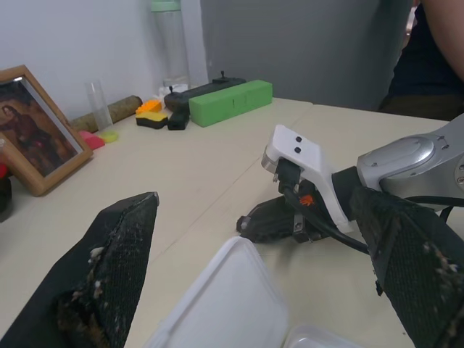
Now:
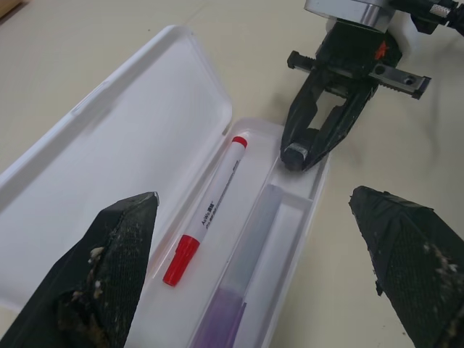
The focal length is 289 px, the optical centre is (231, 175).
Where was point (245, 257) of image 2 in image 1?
out of view
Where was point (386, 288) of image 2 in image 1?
on the gripper
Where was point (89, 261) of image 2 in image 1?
on the gripper
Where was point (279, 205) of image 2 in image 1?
out of view
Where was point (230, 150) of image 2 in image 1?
out of view
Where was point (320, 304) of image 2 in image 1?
out of view
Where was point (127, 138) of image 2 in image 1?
out of view
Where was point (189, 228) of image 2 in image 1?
out of view
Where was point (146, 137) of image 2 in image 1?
out of view
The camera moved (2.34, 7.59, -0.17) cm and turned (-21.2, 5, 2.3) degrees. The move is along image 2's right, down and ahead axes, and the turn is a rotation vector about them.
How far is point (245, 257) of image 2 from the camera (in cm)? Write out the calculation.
Same point in image 1: out of view, so can't triangulate
Estimated depth: about 19.0 cm
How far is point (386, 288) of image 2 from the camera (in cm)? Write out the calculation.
Same point in image 1: it moves with the camera, so can't triangulate
Estimated depth: about 8.1 cm
